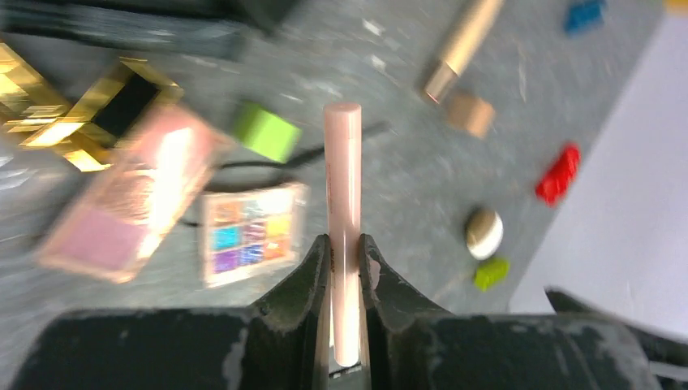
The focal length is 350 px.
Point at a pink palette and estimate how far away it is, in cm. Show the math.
Location: (115, 223)
Endpoints: (78, 272), (197, 117)
Size in the image = √((197 - 78)² + (272 - 117)²) = 195 px
True size ≈ 10.7 cm
Depth = focal length × true size / size in the image = 350 × 10.7 / 195 = 19.2 cm
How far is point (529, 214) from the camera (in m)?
0.594
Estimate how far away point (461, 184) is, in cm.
40.9
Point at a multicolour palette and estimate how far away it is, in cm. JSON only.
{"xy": [251, 233], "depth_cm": 24.9}
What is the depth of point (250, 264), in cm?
26.1
